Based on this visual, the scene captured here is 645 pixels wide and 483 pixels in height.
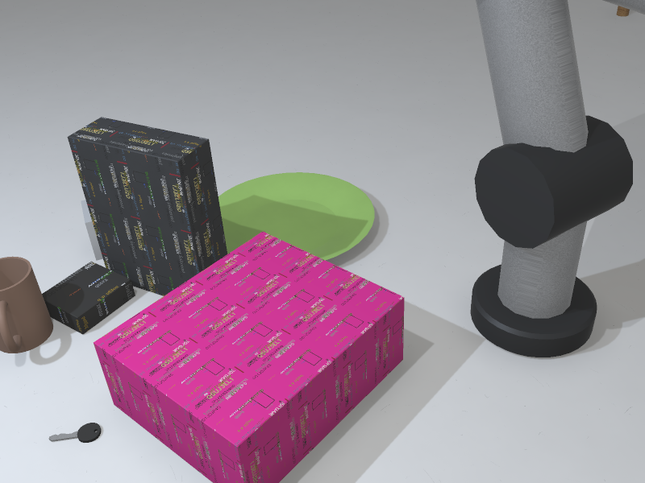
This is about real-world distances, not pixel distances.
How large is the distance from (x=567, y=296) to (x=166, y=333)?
43.0 cm

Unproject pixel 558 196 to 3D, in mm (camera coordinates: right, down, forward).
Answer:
(218, -42, 640)

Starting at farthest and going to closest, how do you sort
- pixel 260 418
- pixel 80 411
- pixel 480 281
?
pixel 480 281
pixel 80 411
pixel 260 418

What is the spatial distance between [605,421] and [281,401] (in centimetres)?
32.8

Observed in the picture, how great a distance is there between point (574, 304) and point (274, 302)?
13.33 inches

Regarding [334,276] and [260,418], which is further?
[334,276]

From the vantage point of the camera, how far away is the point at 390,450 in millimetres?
672

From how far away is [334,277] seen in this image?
2.457 feet

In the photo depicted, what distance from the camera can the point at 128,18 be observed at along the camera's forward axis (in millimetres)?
1861

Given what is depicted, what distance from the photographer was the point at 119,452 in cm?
68.7

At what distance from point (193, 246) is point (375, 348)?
0.812ft

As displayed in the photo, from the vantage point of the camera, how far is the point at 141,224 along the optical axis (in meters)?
0.824

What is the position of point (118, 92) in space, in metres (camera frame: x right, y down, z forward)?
(-0.427, -0.313, 1.446)

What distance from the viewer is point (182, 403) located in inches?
24.11

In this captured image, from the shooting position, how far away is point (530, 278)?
28.99 inches

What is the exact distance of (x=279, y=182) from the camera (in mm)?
1073

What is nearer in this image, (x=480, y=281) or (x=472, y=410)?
(x=472, y=410)

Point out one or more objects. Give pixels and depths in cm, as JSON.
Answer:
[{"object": "plate", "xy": [297, 212], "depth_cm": 102.1}, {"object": "key", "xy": [81, 434], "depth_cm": 70.3}]
